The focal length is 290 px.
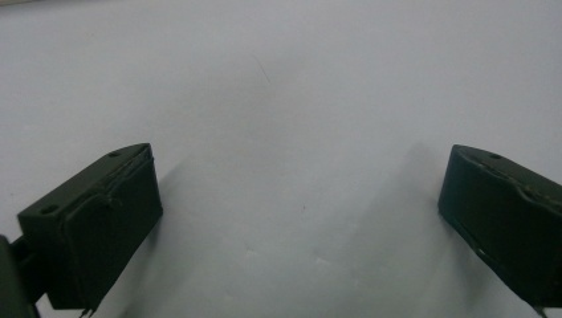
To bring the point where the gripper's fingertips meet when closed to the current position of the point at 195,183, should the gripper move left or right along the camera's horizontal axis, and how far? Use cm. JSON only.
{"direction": "left", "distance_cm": 3.9}

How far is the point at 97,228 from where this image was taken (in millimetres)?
61

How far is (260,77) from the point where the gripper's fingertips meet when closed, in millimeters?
44

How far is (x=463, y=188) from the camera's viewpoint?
76 millimetres

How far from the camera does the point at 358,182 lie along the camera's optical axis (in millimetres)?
100

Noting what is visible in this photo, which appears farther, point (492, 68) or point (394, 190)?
point (492, 68)

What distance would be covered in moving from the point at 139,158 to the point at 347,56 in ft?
0.298

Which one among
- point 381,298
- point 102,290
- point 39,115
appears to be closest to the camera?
point 102,290

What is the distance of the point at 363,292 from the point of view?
86 mm

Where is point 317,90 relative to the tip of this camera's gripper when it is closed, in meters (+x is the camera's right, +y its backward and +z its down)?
(0.005, -0.001, -0.035)

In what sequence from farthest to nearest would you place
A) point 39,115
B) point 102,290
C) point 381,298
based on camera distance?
1. point 39,115
2. point 381,298
3. point 102,290

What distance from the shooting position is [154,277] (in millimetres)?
86

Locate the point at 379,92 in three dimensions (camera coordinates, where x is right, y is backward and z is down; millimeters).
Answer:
(39, -114, -27)

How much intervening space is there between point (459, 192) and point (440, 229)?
22 mm

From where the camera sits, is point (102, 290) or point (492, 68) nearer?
point (102, 290)

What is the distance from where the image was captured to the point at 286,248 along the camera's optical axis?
0.090 meters

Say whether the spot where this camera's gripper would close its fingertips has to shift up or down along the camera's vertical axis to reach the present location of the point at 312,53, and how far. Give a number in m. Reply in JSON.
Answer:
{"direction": "up", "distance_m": 0.052}

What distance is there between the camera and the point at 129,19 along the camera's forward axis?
0.417 feet

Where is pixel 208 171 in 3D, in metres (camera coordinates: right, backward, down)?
(-0.025, -0.100, 0.004)

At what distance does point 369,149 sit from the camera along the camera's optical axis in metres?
0.105

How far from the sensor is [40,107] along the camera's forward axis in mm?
108

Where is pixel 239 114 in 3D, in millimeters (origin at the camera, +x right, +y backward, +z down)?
(-16, -109, -17)

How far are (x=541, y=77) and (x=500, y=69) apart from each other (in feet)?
0.054

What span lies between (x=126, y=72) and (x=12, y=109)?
4.3cm

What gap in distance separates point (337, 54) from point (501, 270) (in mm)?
93

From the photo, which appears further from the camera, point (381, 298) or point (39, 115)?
point (39, 115)

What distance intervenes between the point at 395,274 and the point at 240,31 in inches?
4.42
